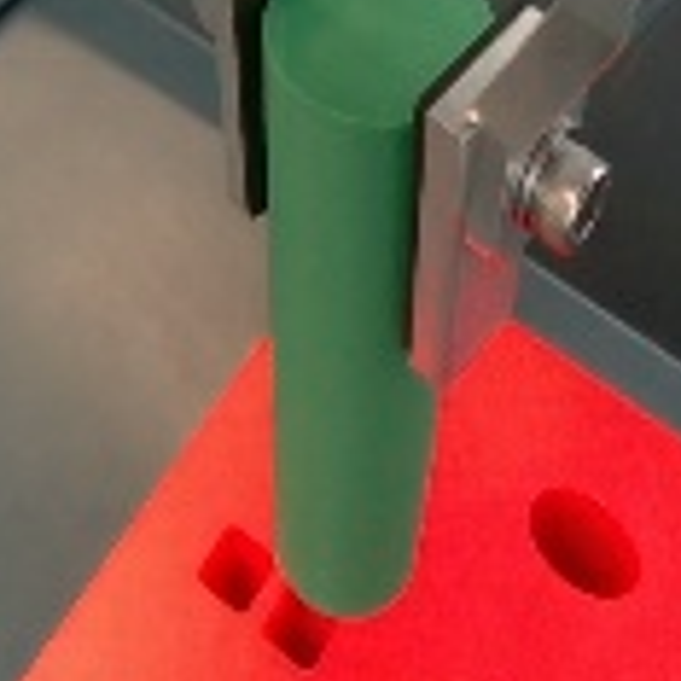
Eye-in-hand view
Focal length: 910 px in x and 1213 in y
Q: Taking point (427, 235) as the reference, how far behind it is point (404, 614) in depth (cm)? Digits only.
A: 15.4
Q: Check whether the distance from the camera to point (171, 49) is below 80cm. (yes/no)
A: Yes
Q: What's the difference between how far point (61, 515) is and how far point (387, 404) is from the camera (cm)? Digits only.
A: 19.4
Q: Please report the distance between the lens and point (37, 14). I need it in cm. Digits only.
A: 48.0
